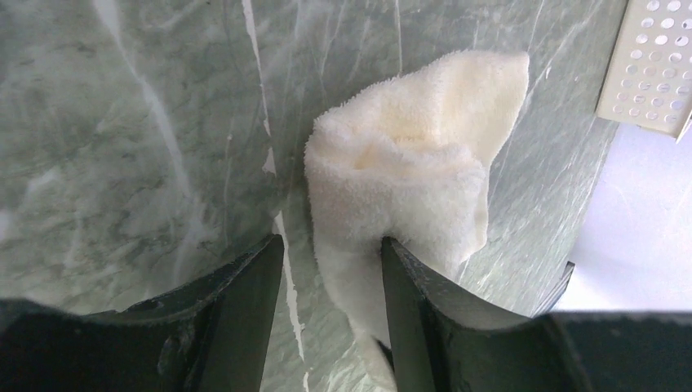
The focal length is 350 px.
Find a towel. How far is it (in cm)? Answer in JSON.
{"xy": [409, 163], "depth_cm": 13.2}
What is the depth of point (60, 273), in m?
0.10
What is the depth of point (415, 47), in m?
0.17
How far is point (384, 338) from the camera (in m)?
0.16
